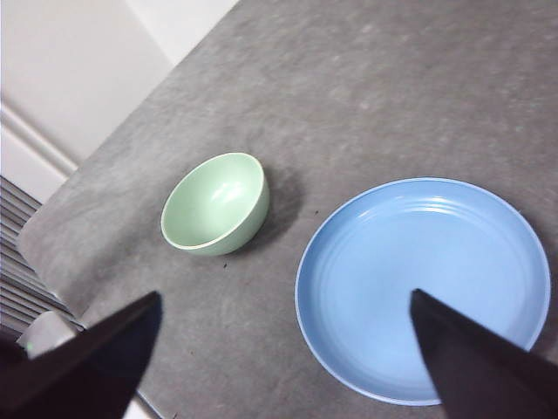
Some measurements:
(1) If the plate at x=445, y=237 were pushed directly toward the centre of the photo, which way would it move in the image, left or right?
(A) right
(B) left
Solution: B
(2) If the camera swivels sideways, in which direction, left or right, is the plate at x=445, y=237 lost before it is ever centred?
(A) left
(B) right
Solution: A
